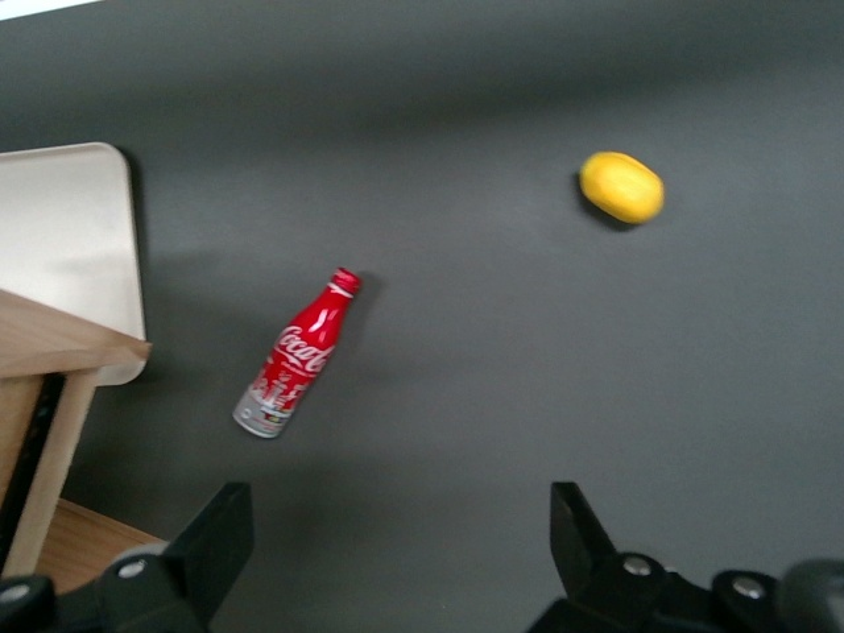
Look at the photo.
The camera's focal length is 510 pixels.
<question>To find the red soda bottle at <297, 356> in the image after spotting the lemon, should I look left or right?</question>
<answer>Left.</answer>
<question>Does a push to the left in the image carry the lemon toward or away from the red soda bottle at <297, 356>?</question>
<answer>Toward.</answer>
